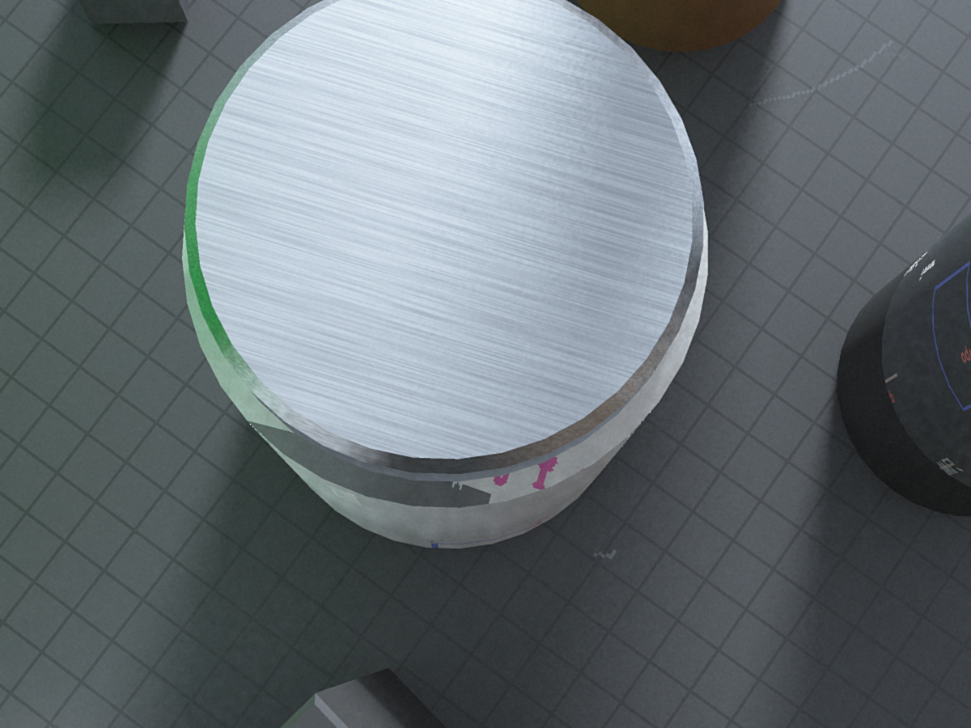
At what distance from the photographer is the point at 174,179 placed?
375 mm

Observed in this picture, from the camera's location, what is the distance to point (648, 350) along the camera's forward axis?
0.764 feet

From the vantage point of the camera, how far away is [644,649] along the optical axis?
1.173ft

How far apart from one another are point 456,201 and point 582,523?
14.2cm

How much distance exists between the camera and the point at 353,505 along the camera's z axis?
0.288 meters

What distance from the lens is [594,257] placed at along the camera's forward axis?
23.5 centimetres

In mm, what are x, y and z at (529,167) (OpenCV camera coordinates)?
(7, -29, 238)

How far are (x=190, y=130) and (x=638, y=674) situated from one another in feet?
0.539

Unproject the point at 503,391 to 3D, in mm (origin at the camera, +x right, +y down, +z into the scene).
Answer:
(3, 4, 232)

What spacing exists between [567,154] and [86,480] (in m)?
0.172

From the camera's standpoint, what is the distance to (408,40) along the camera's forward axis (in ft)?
0.790

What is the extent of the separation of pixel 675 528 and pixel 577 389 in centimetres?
13.8

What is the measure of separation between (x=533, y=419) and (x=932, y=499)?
15.4 centimetres

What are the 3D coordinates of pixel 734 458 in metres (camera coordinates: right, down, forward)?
(0.057, 0.022, 0.365)

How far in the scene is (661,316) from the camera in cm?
23.4

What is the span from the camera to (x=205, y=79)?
0.379m

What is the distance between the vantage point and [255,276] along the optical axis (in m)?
0.234

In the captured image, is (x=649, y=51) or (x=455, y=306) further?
(x=649, y=51)

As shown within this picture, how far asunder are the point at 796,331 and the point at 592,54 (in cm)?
14.7

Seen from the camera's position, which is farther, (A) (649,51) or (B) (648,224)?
(A) (649,51)
